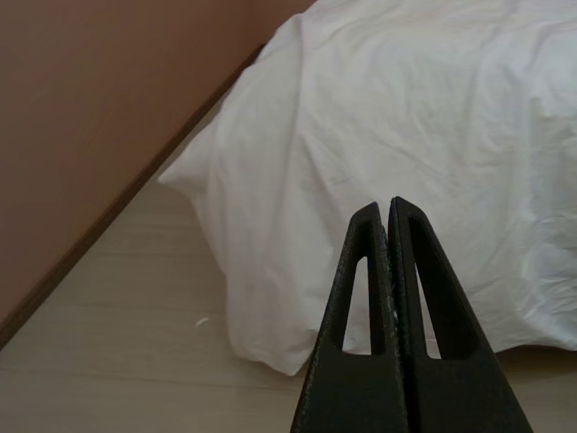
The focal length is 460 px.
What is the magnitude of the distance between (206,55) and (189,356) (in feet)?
5.110

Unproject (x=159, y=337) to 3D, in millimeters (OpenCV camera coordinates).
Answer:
(-287, 273, 1064)

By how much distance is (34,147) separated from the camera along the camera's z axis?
1.223m

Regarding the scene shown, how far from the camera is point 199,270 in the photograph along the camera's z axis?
48.66 inches

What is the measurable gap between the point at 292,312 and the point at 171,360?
17.13 inches

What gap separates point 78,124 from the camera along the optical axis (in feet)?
4.497

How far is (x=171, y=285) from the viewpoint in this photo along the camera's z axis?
120.4 cm

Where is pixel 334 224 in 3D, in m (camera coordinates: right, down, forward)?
(0.066, 0.012, 0.651)

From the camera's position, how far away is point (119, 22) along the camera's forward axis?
1.551 metres

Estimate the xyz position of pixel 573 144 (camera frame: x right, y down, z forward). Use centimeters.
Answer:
(35.6, -9.1, 53.9)

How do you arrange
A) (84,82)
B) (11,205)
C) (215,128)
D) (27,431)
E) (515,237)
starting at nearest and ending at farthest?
(515,237)
(215,128)
(27,431)
(11,205)
(84,82)

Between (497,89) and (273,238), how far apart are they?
369 mm

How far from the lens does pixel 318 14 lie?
0.829 meters

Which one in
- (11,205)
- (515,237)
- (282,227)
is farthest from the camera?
(11,205)

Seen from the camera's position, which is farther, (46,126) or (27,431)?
(46,126)

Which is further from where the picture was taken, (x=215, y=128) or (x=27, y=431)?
(x=27, y=431)

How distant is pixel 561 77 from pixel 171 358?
35.16 inches

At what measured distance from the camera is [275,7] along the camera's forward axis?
2796mm

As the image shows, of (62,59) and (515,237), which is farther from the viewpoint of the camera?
(62,59)

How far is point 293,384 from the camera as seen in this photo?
0.896m

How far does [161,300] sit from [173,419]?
343mm

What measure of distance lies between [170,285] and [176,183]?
0.478 metres

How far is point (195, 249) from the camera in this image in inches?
51.64
